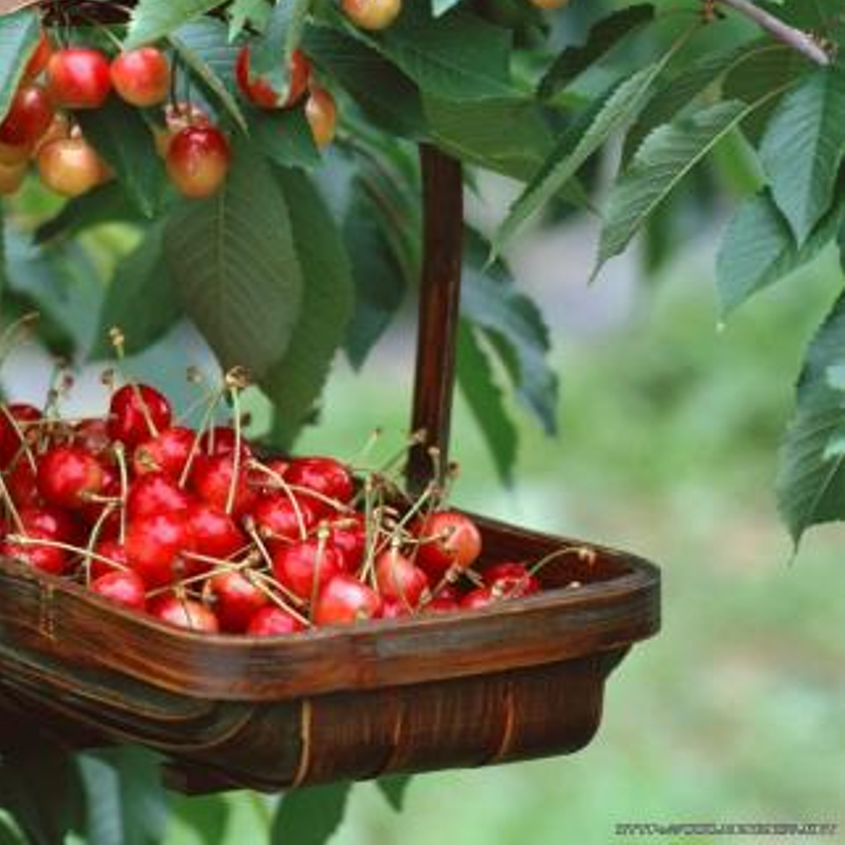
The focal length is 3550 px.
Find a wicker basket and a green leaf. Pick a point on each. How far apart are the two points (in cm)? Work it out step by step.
Wicker basket: pixel (235, 680), depth ~ 102.9 cm
Green leaf: pixel (314, 317), depth ~ 128.9 cm
Offset across the image ~ 11.1 cm
Depth offset = 128.9 - 102.9 = 26.0 cm
Distance = sqrt(offset across the image**2 + depth offset**2) = sqrt(11.1**2 + 26.0**2) = 28.3 cm
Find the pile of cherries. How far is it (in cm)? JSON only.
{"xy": [211, 522], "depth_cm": 111.0}
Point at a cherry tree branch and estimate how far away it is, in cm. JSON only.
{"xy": [741, 9], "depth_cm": 113.1}
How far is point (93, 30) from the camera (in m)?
1.21
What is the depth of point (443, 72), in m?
1.15
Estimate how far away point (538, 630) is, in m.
1.05
